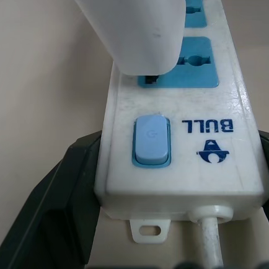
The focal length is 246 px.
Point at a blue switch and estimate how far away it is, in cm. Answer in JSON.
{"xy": [150, 139], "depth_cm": 8.2}
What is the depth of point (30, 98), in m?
0.132
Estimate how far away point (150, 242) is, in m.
0.091
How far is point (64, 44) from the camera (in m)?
0.157
